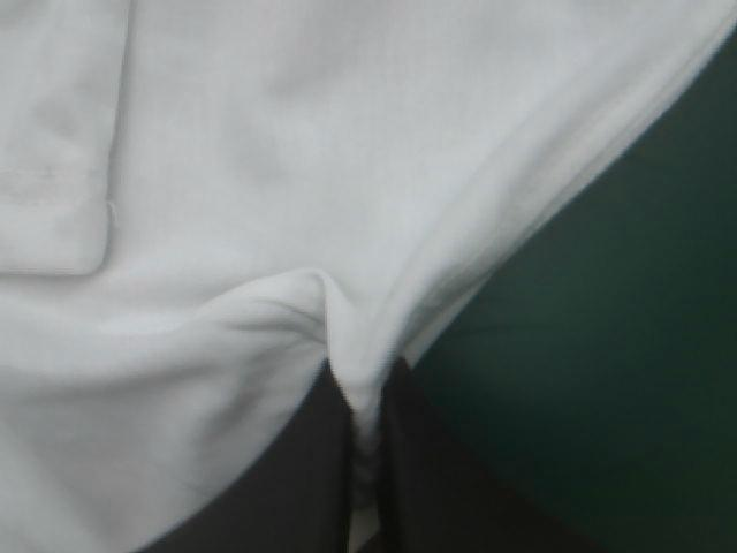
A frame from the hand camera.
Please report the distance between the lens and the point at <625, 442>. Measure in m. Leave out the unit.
0.113
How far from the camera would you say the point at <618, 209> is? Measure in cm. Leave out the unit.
11.6
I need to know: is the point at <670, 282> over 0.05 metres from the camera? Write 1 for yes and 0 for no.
1
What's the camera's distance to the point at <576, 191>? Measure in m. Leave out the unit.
0.118
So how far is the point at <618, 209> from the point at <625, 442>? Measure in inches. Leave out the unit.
1.8
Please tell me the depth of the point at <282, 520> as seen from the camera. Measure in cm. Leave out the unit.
6.4
